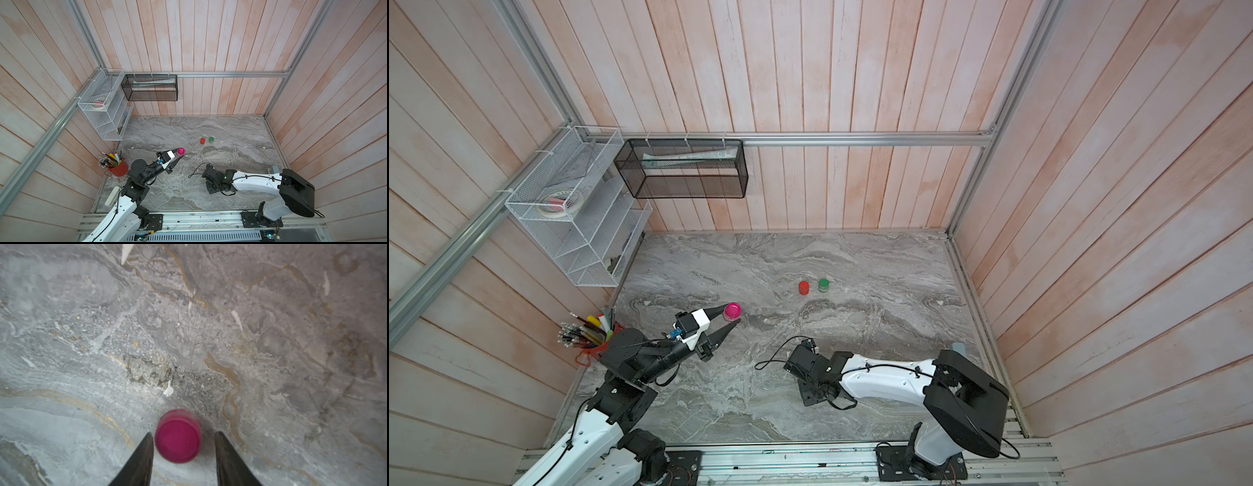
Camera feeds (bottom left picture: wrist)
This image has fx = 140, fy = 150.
Query: My hand camera: how far up or down to the pink lid @ (177, 437) from my aim? Answer in a sentence.
Result: Move 0.013m up.
Query: Depth to the pink lid @ (177, 437), please. Tell me briefly.
Result: Roughly 0.083m from the viewpoint.
Query: Compute the lateral displacement of the pink lid @ (177, 437) from the center of the fingertips. Answer in a sentence.
Result: It comes to 0.005m to the left.
